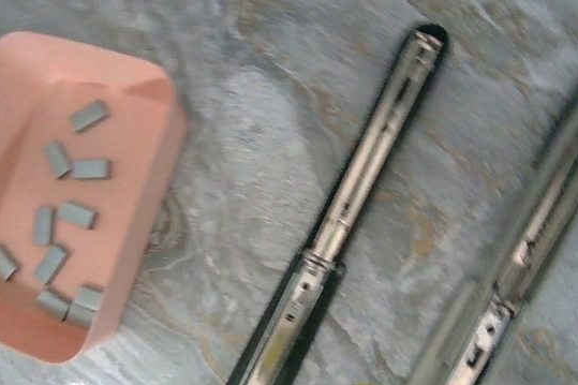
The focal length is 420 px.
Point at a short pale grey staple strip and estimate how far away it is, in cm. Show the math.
Location: (97, 112)
Edges: (72, 126), (106, 106)
Span in pixels = sqrt((106 - 72)**2 + (126 - 106)**2) = 39 px
Actual span ~ 2.8 cm
Depth = focal length * actual span / span in pixels = 420 * 2.8 / 39 = 30.2 cm
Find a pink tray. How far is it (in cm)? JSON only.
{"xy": [39, 77], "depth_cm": 29.1}
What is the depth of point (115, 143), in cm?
28.3
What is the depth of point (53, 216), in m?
0.29
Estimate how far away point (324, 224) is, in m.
0.23
